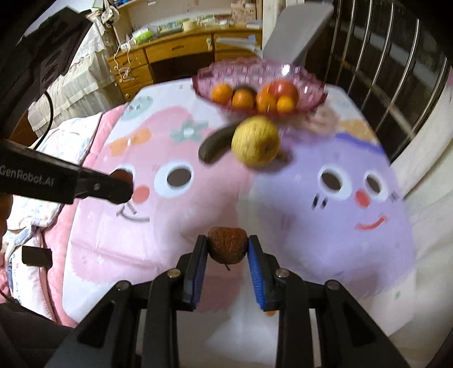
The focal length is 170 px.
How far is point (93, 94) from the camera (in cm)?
92.8
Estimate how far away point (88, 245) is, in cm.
21.8
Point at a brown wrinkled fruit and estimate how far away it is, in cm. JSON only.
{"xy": [228, 243], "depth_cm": 11.2}
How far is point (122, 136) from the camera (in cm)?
33.5
